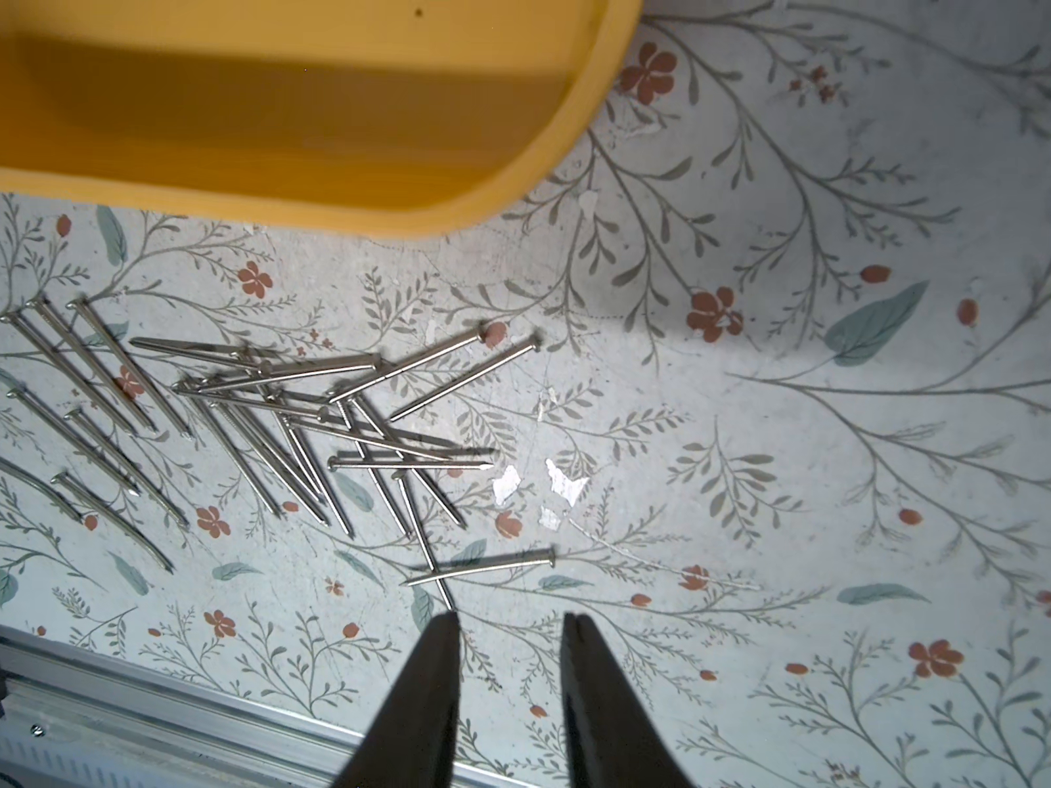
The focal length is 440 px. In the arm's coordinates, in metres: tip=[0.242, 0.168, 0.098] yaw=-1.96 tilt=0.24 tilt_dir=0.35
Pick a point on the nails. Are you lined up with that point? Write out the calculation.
Nails: pixel (285, 415)
Where the gripper would land: (556, 450)
Offset right in the image ≈ -0.121 m
Offset up in the image ≈ 0.008 m
Image right, in the arm's axes = (cos(yaw), sin(yaw)) = (cos(-1.96), sin(-1.96)) = (-0.379, -0.925)
Image up, in the arm's axes = (-sin(yaw), cos(yaw)) = (0.925, -0.379)
Move = offset right × image right + offset up × image up = -0.121 × (-0.379, -0.925) + 0.008 × (0.925, -0.379) = (0.053, 0.109) m
New position = tip + move = (0.242, 0.168) + (0.053, 0.109) = (0.295, 0.277) m
Distance to move = √(0.053² + 0.109²) = 0.121 m
Lined up (within 0.02 m)? 0.121 ≥ 0.02, so no
